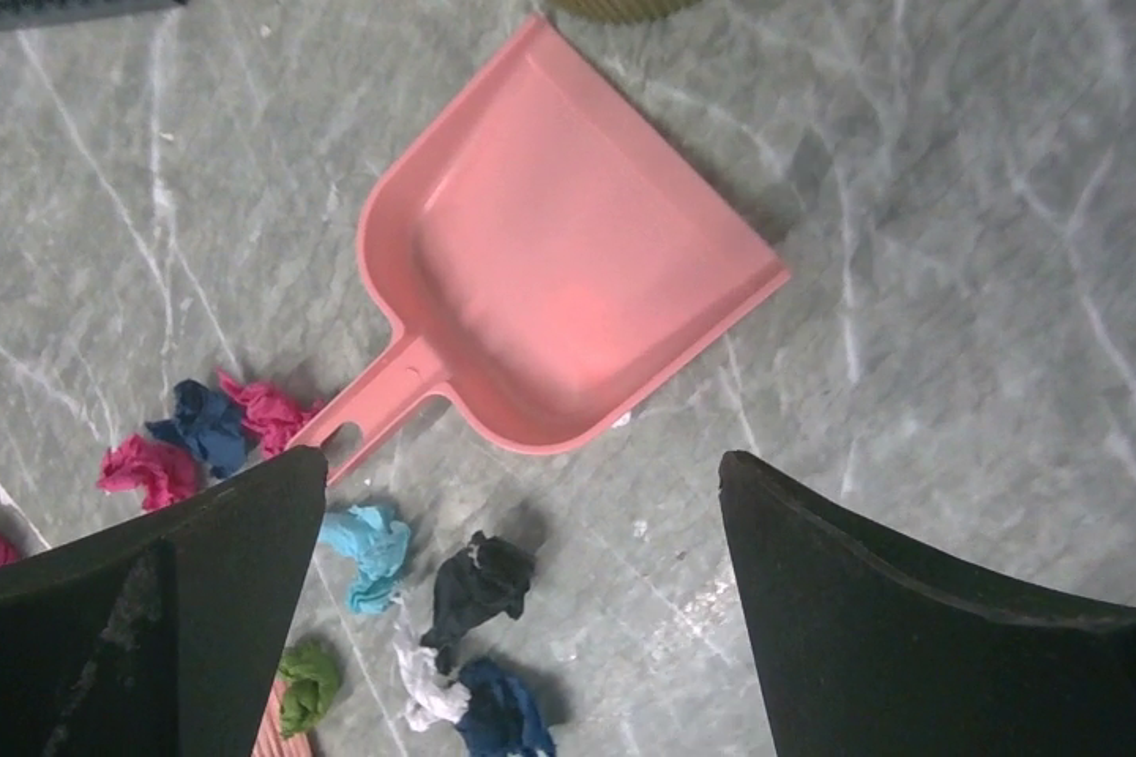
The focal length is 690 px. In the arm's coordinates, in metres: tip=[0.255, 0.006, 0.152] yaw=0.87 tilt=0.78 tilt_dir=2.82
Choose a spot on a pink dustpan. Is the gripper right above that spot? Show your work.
Pink dustpan: at (567, 264)
Going straight down, the gripper lands at: (640, 376)
Offset right in the image ≈ -0.036 m
Offset up in the image ≈ 0.043 m
Image right, in the arm's axes = (cos(yaw), sin(yaw)) = (cos(0.87), sin(0.87)) = (0.645, 0.764)
Image up, in the arm's axes = (-sin(yaw), cos(yaw)) = (-0.764, 0.645)
Move = offset right * image right + offset up * image up = -0.036 * (0.645, 0.764) + 0.043 * (-0.764, 0.645) = (-0.056, 0.000) m
Goal = tip + move = (0.255, 0.006) + (-0.056, 0.000) = (0.199, 0.006) m
Length of the move = sqrt((-0.056)^2 + 0.000^2) = 0.056 m
Lined up (within 0.02 m)? 0.056 >= 0.02, so no
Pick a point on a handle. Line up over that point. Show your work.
Handle: at (376, 402)
Going straight down, the gripper lands at: (640, 376)
Offset right in the image ≈ -0.109 m
Offset up in the image ≈ -0.015 m
Image right, in the arm's axes = (cos(yaw), sin(yaw)) = (cos(0.87), sin(0.87)) = (0.645, 0.764)
Image up, in the arm's axes = (-sin(yaw), cos(yaw)) = (-0.764, 0.645)
Move = offset right * image right + offset up * image up = -0.109 * (0.645, 0.764) + (-0.015) * (-0.764, 0.645) = (-0.059, -0.093) m
Goal = tip + move = (0.255, 0.006) + (-0.059, -0.093) = (0.196, -0.087) m
Length of the move = sqrt((-0.059)^2 + (-0.093)^2) = 0.110 m
Lined up before moving (within 0.02 m)? 0.110 >= 0.02, so no
